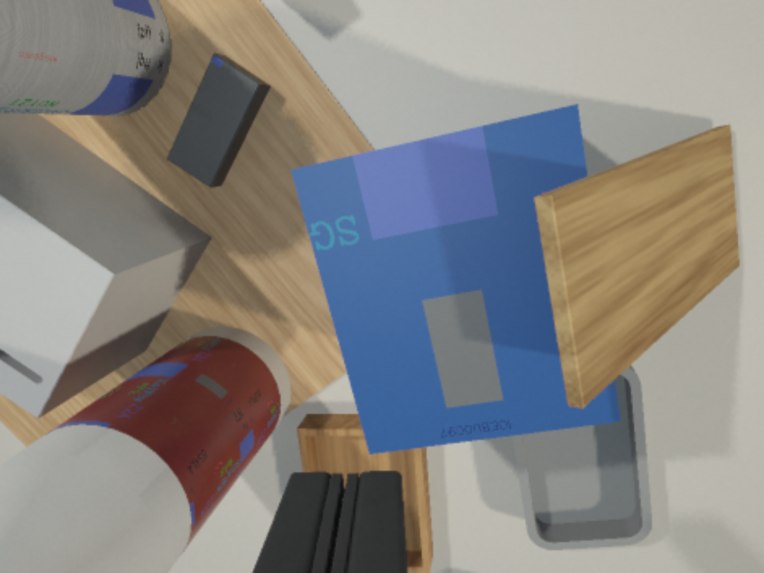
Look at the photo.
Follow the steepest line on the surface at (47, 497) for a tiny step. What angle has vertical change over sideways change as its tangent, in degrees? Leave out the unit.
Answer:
60
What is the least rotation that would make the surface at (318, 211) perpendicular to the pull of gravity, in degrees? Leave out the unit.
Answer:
0
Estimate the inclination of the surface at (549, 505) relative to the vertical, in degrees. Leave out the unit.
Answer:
90
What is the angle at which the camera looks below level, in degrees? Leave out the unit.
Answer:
71
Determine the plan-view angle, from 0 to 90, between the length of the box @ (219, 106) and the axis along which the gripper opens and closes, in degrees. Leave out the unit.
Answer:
57
